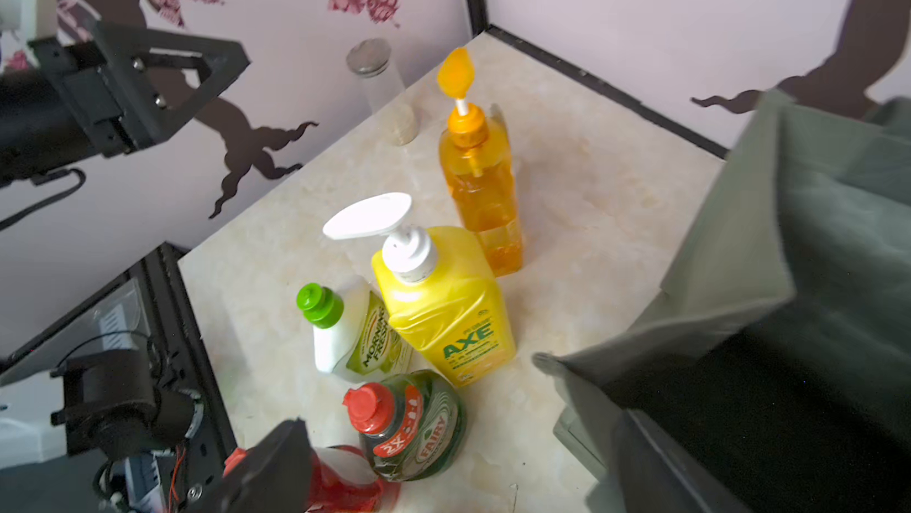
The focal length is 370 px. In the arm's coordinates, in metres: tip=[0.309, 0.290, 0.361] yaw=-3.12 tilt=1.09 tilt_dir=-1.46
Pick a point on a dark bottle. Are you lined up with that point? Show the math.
Dark bottle: at (411, 431)
Going straight down, the gripper lands at: (526, 493)
Offset right in the image ≈ -0.075 m
Offset up in the image ≈ 0.031 m
Image right, in the arm's axes = (cos(yaw), sin(yaw)) = (cos(-3.12), sin(-3.12)) = (-1.000, -0.022)
Image up, in the arm's axes = (-sin(yaw), cos(yaw)) = (0.022, -1.000)
Move = offset right × image right + offset up × image up = -0.075 × (-1.000, -0.022) + 0.031 × (0.022, -1.000) = (0.076, -0.029) m
Goal = tip + move = (0.309, 0.290) + (0.076, -0.029) = (0.385, 0.261) m
Length of the move = √(0.076² + (-0.029)²) = 0.081 m
Lined up (within 0.02 m)? 0.081 ≥ 0.02, so no
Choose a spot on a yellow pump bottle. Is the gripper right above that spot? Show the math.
Yellow pump bottle: at (450, 309)
Going straight down, the gripper lands at: (526, 493)
Offset right in the image ≈ -0.037 m
Offset up in the image ≈ 0.098 m
Image right, in the arm's axes = (cos(yaw), sin(yaw)) = (cos(-3.12), sin(-3.12)) = (-1.000, -0.022)
Image up, in the arm's axes = (-sin(yaw), cos(yaw)) = (0.022, -1.000)
Move = offset right × image right + offset up × image up = -0.037 × (-1.000, -0.022) + 0.098 × (0.022, -1.000) = (0.039, -0.097) m
Goal = tip + move = (0.309, 0.290) + (0.039, -0.097) = (0.348, 0.193) m
Length of the move = √(0.039² + (-0.097)²) = 0.105 m
Lined up (within 0.02 m)? 0.105 ≥ 0.02, so no
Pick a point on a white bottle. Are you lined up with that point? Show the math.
White bottle: at (352, 333)
Going straight down, the gripper lands at: (526, 493)
Offset right in the image ≈ -0.140 m
Offset up in the image ≈ 0.108 m
Image right, in the arm's axes = (cos(yaw), sin(yaw)) = (cos(-3.12), sin(-3.12)) = (-1.000, -0.022)
Image up, in the arm's axes = (-sin(yaw), cos(yaw)) = (0.022, -1.000)
Move = offset right × image right + offset up × image up = -0.140 × (-1.000, -0.022) + 0.108 × (0.022, -1.000) = (0.142, -0.105) m
Goal = tip + move = (0.309, 0.290) + (0.142, -0.105) = (0.451, 0.185) m
Length of the move = √(0.142² + (-0.105)²) = 0.177 m
Lined up (within 0.02 m)? 0.177 ≥ 0.02, so no
